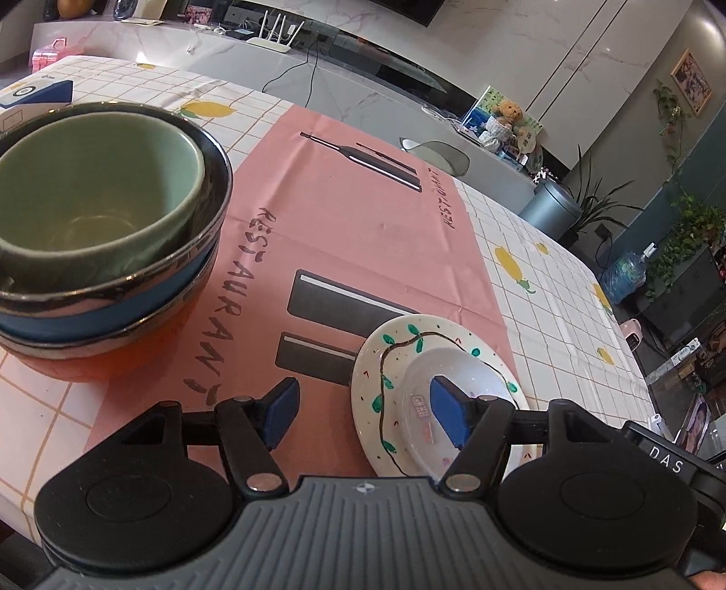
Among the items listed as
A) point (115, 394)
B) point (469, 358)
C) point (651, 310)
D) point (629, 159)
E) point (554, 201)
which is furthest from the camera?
point (651, 310)

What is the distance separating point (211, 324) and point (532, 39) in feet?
6.029

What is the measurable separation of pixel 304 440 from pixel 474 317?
197mm

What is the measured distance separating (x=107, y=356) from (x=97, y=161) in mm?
94

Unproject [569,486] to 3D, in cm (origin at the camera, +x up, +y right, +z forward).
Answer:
(-3.7, 4.1, 5.1)

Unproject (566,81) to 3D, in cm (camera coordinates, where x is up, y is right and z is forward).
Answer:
(115.6, 105.1, 123.9)

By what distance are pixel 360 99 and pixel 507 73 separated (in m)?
0.769

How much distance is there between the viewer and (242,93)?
401mm

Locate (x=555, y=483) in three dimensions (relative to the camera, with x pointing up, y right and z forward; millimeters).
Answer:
(-36, 38, 53)

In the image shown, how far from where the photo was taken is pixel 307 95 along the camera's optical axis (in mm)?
1234

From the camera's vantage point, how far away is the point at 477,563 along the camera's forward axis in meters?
0.038

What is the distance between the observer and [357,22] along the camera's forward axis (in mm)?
1159

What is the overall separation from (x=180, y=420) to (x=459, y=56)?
1750 millimetres

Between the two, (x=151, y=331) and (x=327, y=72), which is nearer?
(x=151, y=331)

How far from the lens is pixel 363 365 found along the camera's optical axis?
181mm

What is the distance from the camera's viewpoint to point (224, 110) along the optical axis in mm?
340

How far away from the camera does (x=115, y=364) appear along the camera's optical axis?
0.303 ft

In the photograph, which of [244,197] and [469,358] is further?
[244,197]

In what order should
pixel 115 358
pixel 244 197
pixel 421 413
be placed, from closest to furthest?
pixel 115 358 < pixel 421 413 < pixel 244 197

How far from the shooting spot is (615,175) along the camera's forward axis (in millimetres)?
1583

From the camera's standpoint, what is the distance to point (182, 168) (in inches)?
4.64

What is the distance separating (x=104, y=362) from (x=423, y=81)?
5.773 feet

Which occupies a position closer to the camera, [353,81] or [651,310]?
[353,81]
